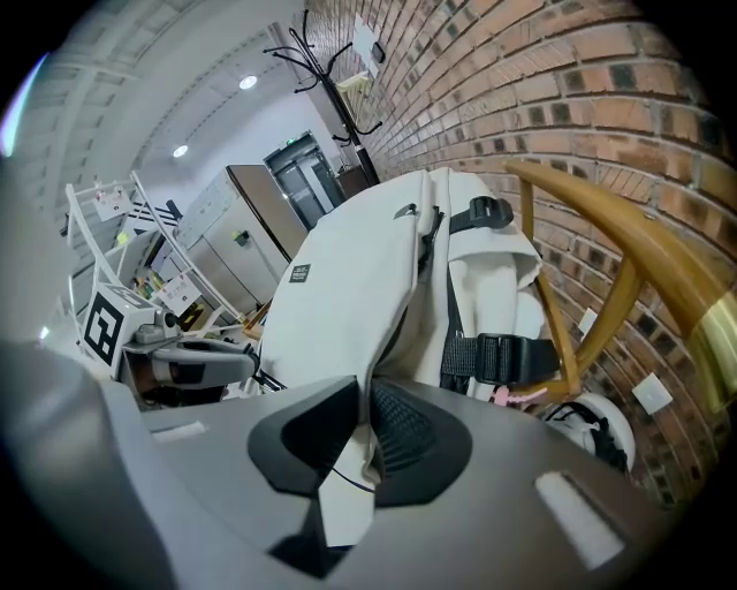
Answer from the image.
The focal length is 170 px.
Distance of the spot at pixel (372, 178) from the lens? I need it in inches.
around 28.7 inches
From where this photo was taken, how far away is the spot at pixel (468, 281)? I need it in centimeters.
around 12.4 centimeters
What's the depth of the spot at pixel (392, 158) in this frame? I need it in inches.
around 47.6 inches
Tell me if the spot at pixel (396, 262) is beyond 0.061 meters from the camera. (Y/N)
Y
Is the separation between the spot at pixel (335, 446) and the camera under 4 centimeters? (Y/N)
N
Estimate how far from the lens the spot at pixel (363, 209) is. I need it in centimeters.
around 23.0 centimeters
